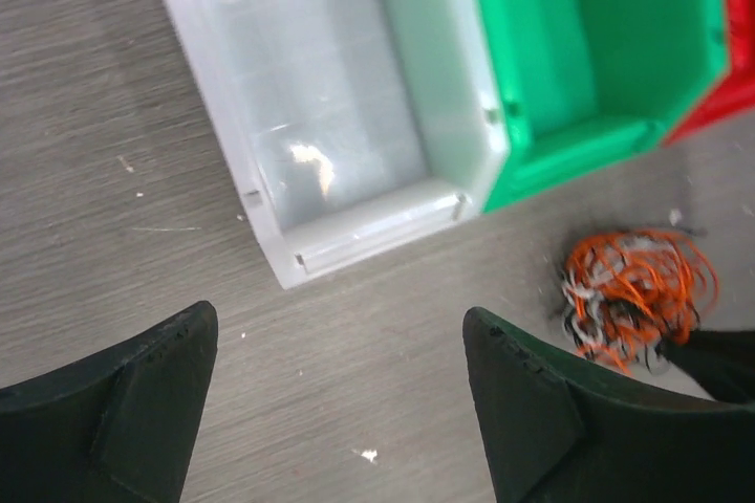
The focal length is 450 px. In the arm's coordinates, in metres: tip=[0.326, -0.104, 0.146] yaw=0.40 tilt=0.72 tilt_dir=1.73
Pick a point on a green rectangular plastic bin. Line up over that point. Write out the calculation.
Green rectangular plastic bin: at (609, 65)
Going straight down, the gripper lands at: (306, 259)
Error right in the picture ≈ 0.188 m
Error up in the picture ≈ 0.107 m
Picture right, in the arm's axes = (cos(yaw), sin(yaw)) = (cos(0.40), sin(0.40)) = (0.921, 0.389)
Picture up, in the arm's axes = (-sin(yaw), cos(yaw)) = (-0.389, 0.921)
Move = error right * picture right + error up * picture up = 0.188 * (0.921, 0.389) + 0.107 * (-0.389, 0.921) = (0.132, 0.172) m
Goal = tip + move = (0.326, -0.104) + (0.132, 0.172) = (0.458, 0.068) m
Distance to move = sqrt(0.132^2 + 0.172^2) = 0.217 m
Already lined up (within 0.02 m)? 0.217 >= 0.02, so no
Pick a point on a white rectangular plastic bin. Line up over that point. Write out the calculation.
White rectangular plastic bin: at (347, 86)
Going straight down, the gripper lands at: (306, 259)
Error right in the picture ≈ 0.029 m
Error up in the picture ≈ 0.092 m
Picture right, in the arm's axes = (cos(yaw), sin(yaw)) = (cos(0.40), sin(0.40)) = (0.921, 0.389)
Picture up, in the arm's axes = (-sin(yaw), cos(yaw)) = (-0.389, 0.921)
Move = error right * picture right + error up * picture up = 0.029 * (0.921, 0.389) + 0.092 * (-0.389, 0.921) = (-0.009, 0.096) m
Goal = tip + move = (0.326, -0.104) + (-0.009, 0.096) = (0.317, -0.008) m
Distance to move = sqrt((-0.009)^2 + 0.096^2) = 0.096 m
Already lined up (within 0.02 m)? 0.096 >= 0.02, so no
